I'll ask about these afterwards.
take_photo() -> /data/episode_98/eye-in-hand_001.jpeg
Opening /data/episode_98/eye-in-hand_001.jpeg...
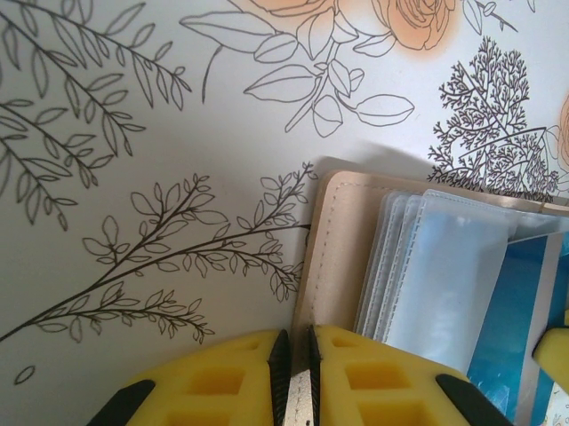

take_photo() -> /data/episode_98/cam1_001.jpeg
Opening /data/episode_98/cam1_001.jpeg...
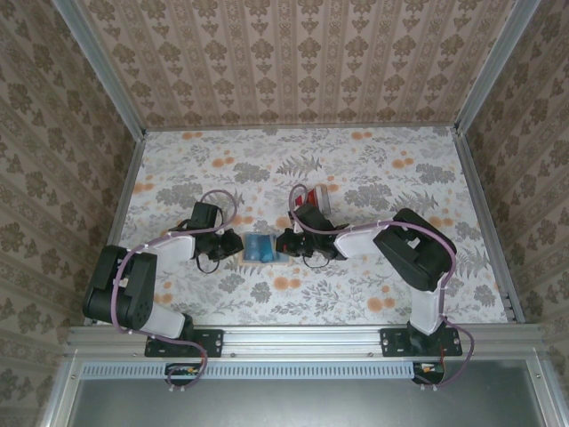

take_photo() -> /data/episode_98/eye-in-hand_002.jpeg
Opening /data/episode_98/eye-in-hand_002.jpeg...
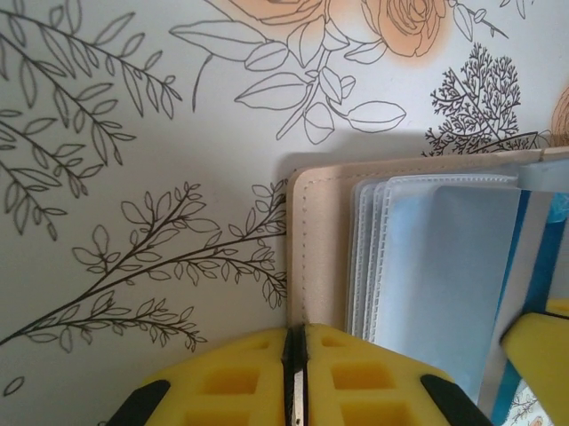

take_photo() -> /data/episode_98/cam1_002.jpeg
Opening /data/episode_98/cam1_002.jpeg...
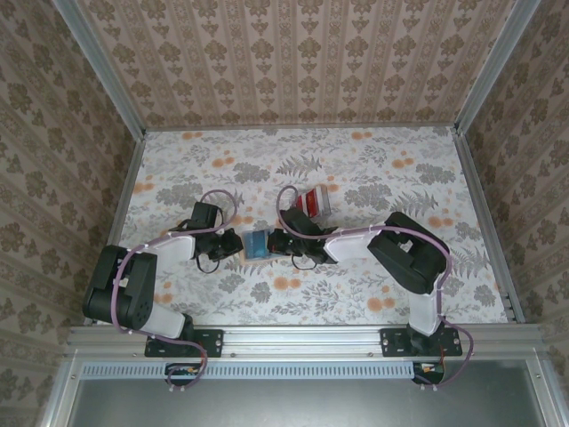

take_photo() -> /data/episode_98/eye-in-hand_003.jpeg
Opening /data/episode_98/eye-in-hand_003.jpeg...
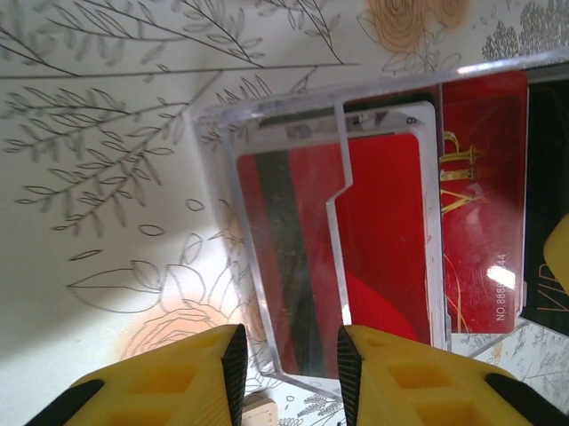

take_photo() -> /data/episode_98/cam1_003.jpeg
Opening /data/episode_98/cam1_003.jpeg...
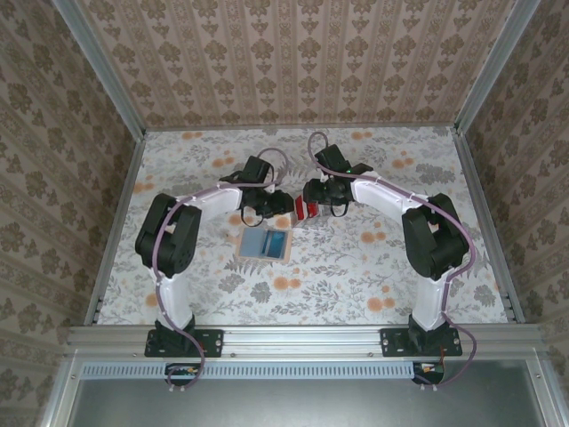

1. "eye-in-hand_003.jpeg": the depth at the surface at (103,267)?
Roughly 10.0 centimeters
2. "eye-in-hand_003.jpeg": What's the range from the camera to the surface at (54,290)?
Roughly 9.4 centimeters
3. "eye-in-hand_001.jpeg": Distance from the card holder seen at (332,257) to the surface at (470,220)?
Roughly 4.3 centimeters
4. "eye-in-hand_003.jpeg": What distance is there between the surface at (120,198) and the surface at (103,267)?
Roughly 2.1 centimeters
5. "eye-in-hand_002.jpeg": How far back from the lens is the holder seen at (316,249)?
Roughly 8.8 centimeters
